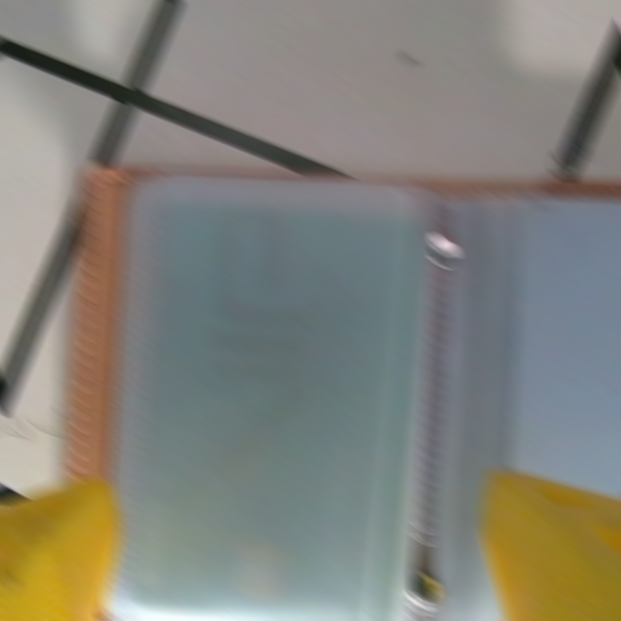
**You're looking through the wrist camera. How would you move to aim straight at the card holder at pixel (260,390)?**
Left by 7 mm / up by 11 mm.

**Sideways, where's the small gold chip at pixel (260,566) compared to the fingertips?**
Left by 7 mm.

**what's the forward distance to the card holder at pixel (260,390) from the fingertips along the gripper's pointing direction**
21 mm.

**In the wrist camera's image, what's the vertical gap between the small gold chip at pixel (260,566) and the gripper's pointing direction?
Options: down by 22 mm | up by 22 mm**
down by 22 mm

